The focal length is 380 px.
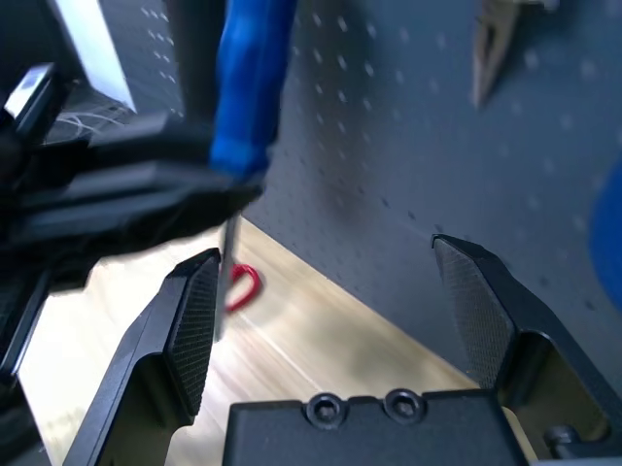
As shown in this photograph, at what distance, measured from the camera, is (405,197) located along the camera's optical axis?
0.929 feet

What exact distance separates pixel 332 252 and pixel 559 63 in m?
0.245

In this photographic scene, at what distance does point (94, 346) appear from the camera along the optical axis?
0.353 metres

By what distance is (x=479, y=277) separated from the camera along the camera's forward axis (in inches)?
3.81

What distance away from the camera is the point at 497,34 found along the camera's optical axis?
0.171 meters

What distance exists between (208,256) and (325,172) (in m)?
0.225

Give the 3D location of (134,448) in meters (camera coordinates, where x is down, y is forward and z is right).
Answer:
(0.042, 0.074, -0.033)

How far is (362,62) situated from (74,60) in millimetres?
1066

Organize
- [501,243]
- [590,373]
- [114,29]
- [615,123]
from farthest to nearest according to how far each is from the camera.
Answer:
[114,29]
[501,243]
[615,123]
[590,373]

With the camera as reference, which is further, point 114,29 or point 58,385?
point 114,29

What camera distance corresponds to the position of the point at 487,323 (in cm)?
9.2

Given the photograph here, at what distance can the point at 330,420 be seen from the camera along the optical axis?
61mm

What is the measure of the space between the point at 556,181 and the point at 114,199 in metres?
0.218

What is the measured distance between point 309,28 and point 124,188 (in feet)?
0.643

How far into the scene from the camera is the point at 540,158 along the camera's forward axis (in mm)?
207

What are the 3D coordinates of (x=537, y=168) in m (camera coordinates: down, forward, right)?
(-0.036, 0.211, 0.129)

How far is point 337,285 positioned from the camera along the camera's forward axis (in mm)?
403

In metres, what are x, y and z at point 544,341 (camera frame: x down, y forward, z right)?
(0.022, 0.077, 0.048)

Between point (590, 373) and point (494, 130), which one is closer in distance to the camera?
point (590, 373)

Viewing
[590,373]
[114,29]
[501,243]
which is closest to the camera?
[590,373]

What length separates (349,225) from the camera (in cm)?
34.3

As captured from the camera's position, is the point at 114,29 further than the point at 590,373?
Yes
